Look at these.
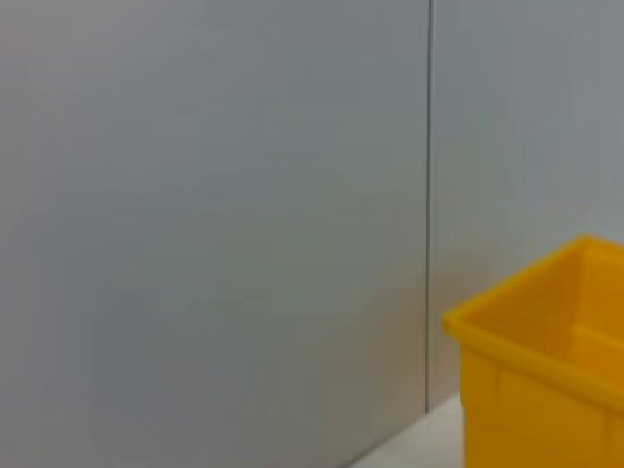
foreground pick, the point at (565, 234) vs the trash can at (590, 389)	The trash can at (590, 389).
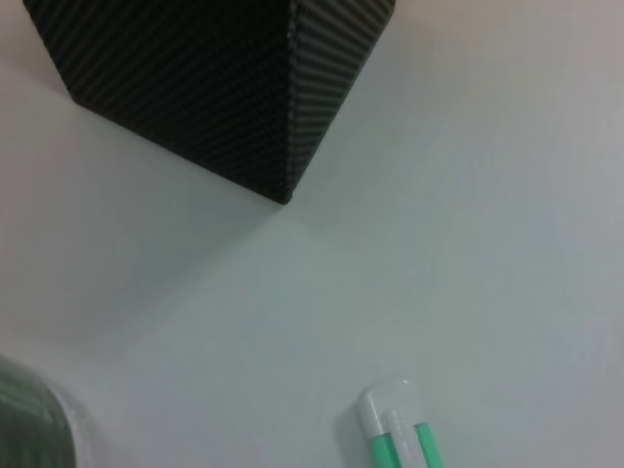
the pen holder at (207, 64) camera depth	17.3 centimetres.
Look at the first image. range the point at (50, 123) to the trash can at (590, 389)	27.0 centimetres.
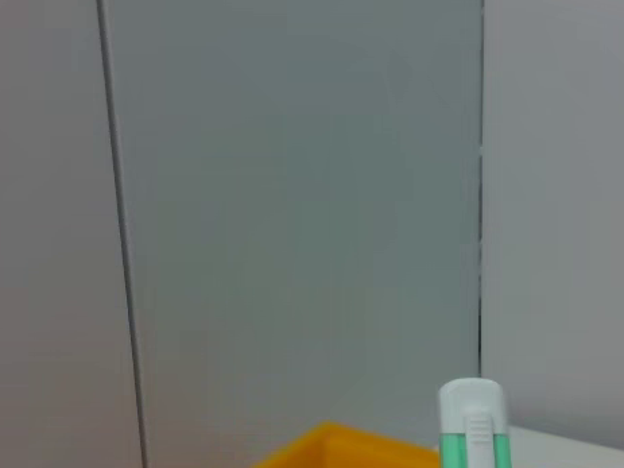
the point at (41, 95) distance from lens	34.7 centimetres.
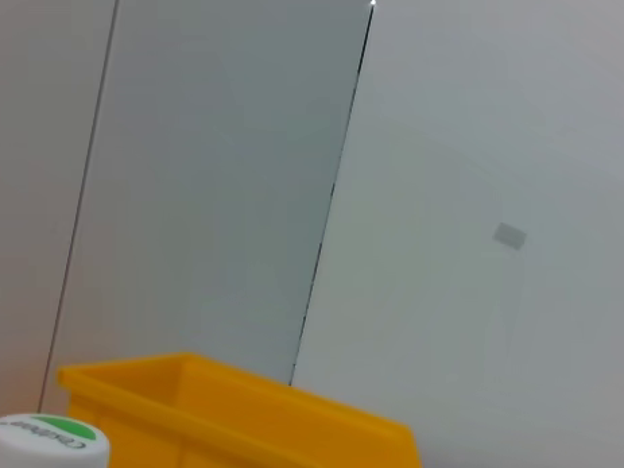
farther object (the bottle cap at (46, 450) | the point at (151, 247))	The point at (151, 247).
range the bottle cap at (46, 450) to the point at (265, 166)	59.1 centimetres.
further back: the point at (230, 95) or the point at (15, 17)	The point at (230, 95).
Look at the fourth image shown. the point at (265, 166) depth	77.8 centimetres.
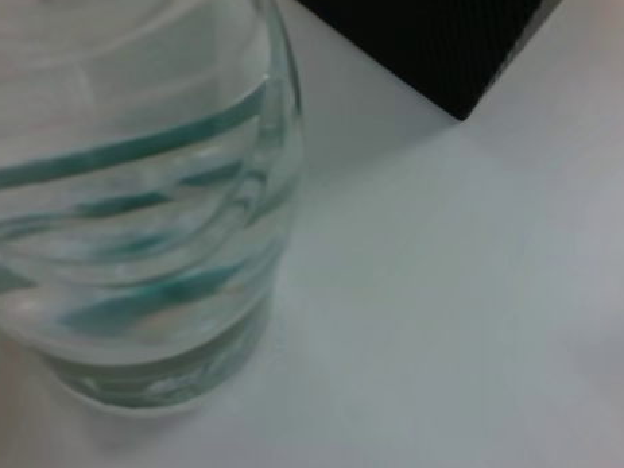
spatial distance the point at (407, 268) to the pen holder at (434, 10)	6.9 centimetres.
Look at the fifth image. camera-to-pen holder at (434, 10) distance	21.6 centimetres.
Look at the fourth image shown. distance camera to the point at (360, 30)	91.1 centimetres.
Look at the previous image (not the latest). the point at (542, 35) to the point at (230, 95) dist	37.5 centimetres.
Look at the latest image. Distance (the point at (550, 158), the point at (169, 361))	14.8 centimetres.
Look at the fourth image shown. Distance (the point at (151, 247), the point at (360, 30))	39.9 centimetres.
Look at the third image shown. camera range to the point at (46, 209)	35.3 centimetres.
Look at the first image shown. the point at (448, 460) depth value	52.1 centimetres.
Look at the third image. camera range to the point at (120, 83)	38.3 centimetres.
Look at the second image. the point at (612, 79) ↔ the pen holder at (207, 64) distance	12.8 centimetres.
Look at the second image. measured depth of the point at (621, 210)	22.9 centimetres.
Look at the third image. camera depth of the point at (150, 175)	40.1 centimetres.
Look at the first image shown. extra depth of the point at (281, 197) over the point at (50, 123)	9.6 centimetres.
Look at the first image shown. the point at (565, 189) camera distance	61.4 centimetres.
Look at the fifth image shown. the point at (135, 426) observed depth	20.7 centimetres.
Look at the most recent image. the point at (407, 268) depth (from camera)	22.9 centimetres.
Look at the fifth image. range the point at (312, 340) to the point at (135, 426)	5.1 centimetres.
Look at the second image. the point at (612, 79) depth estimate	24.2 centimetres.
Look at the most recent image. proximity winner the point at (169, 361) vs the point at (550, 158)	The point at (169, 361).
